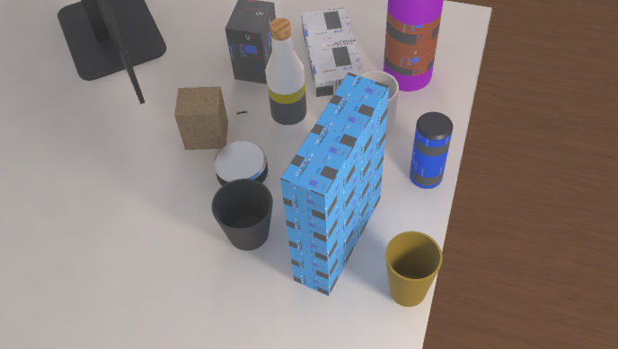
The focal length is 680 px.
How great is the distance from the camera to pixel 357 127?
32.11 inches

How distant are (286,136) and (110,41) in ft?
1.371

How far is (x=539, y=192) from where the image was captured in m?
1.835

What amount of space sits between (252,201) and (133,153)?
0.251 metres

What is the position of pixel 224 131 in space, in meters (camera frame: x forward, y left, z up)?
(1.123, 0.141, 0.072)

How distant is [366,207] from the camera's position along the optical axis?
991mm

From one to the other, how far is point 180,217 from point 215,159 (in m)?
0.109

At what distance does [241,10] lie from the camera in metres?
1.155

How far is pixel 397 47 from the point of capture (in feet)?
3.687

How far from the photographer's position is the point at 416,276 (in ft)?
3.225

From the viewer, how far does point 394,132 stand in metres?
1.146

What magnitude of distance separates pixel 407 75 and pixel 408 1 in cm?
16.2

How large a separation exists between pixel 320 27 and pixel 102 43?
1.363ft

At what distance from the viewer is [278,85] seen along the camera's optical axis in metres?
1.036

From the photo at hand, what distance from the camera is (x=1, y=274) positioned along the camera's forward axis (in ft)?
3.343

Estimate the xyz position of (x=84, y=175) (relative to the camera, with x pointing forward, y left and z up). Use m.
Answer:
(1.120, 0.371, -0.002)

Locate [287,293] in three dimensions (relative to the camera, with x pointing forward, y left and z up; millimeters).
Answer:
(981, 31, -173)
